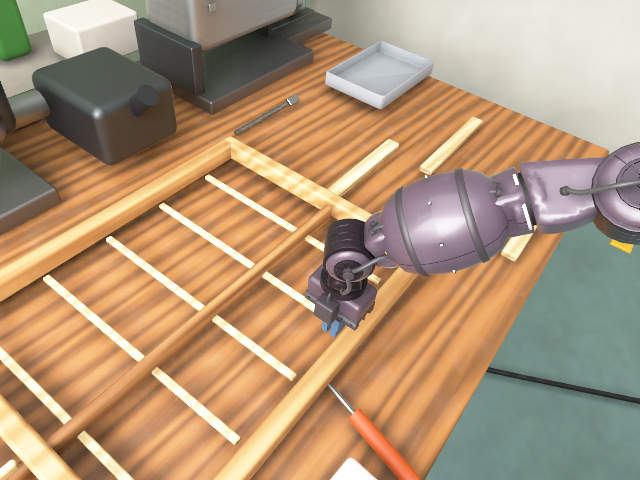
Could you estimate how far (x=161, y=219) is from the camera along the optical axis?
112.6cm

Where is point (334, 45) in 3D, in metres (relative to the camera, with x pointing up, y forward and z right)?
(0.729, 1.841, 0.054)

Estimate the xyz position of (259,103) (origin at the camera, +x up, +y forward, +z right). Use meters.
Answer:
(0.420, 1.510, -0.186)

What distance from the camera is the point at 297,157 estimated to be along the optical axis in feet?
4.39

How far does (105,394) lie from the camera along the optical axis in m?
0.76

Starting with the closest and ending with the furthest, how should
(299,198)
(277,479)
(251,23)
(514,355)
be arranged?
(277,479)
(299,198)
(251,23)
(514,355)

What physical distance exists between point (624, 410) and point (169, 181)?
1.75 m

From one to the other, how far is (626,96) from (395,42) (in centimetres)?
124.0

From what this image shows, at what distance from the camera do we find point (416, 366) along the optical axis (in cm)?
92.2

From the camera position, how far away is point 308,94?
157.5cm

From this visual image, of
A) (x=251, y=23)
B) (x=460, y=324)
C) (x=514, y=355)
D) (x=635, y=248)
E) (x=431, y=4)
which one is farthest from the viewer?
(x=431, y=4)

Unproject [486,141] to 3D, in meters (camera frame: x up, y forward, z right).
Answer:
(0.297, 1.481, 0.502)

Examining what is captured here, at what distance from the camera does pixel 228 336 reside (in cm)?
92.9

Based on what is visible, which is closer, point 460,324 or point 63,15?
point 460,324

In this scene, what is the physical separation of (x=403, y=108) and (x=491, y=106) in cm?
31.0

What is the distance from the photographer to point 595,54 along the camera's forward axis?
228.4 cm

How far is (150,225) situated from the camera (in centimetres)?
111.0

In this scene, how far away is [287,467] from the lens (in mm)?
774

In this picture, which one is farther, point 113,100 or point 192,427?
point 113,100

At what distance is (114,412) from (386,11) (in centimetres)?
263.7

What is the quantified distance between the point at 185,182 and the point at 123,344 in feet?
1.46

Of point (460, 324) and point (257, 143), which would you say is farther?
point (257, 143)

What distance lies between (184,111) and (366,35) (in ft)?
6.11
